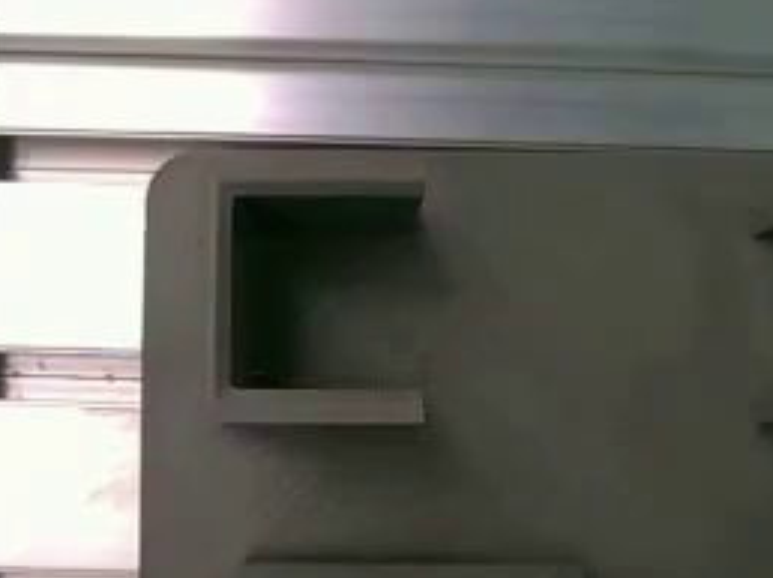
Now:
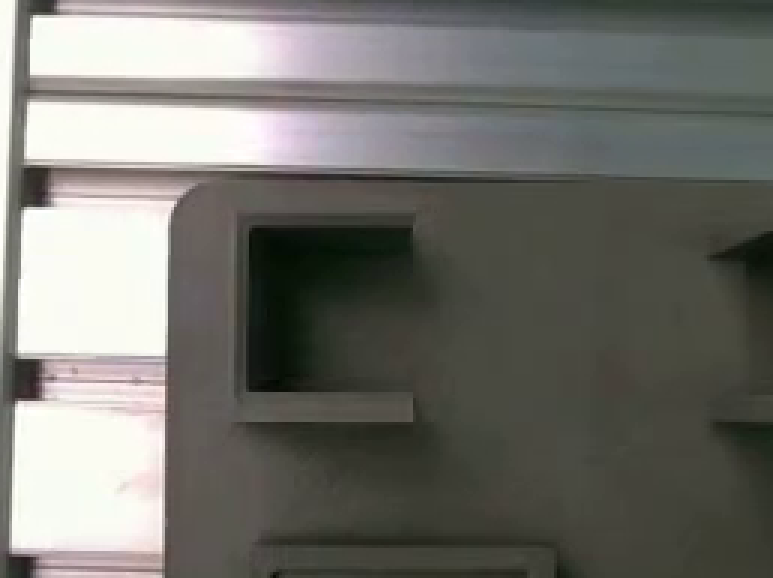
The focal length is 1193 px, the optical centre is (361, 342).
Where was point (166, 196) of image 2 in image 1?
[143, 169]
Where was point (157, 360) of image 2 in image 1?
[132, 353]
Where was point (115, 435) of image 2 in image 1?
[86, 437]
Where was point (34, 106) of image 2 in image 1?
out of view
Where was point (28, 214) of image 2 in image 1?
out of view
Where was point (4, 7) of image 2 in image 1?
out of view
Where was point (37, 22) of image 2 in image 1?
out of view
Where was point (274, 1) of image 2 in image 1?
out of view
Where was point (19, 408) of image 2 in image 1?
out of view
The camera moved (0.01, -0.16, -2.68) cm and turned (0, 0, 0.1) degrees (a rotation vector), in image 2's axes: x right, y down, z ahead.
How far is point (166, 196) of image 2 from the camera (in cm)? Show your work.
Same point in image 1: (143, 169)
Lens distortion: small
Corrected for the turn = (143, 169) rotated by (0, 0, -0.1) degrees = (143, 169)
Parallax in y = 169 − 196 = -27 px
Pixels from centre = 169 − 342 = -173 px
Depth = (focal length × move down − pixels from centre × move ahead) / parallax = (1193 × (-0.16) − (-173) × (-2.68)) / (-27) = (-190.88 − 463.64) / (-27) = -654.52 / (-27) = 24.2 cm
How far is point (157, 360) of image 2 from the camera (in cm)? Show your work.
Same point in image 1: (132, 353)
Lens distortion: small
Corrected for the turn = (132, 353) rotated by (0, 0, -0.1) degrees = (132, 353)
Parallax in x = 132 − 157 = -25 px
Pixels from centre = 132 − 361 = -229 px
Depth = (focal length × move right − pixels from centre × move ahead) / parallax = (1193 × 0.01 − (-229) × (-2.68)) / (-25) = (11.93 − 613.72) / (-25) = -601.79 / (-25) = 24.1 cm
